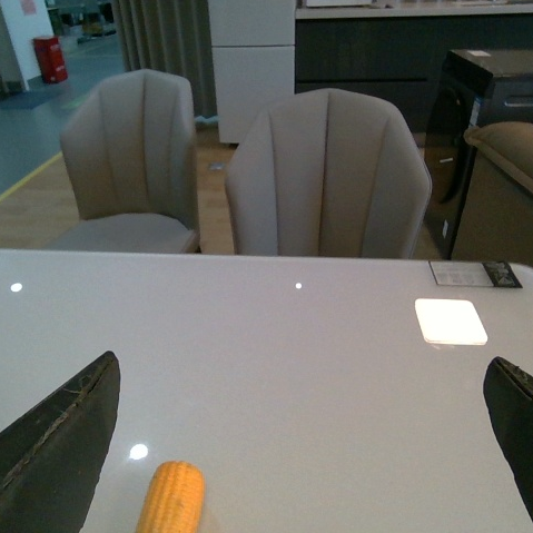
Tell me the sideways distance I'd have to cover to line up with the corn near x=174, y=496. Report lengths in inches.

left 3

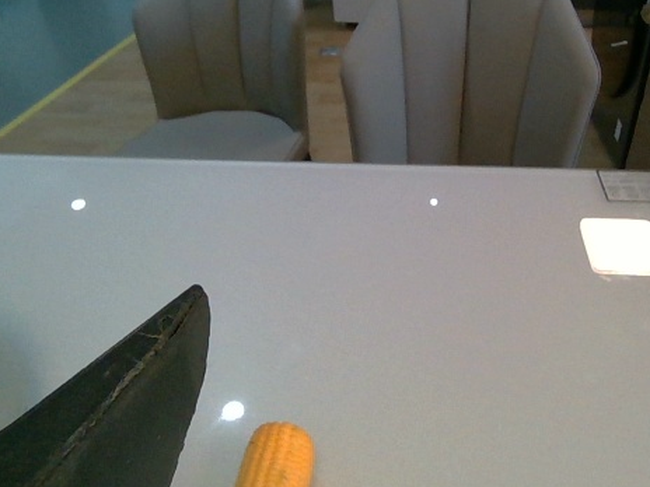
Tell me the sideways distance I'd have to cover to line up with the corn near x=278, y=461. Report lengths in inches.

left 3

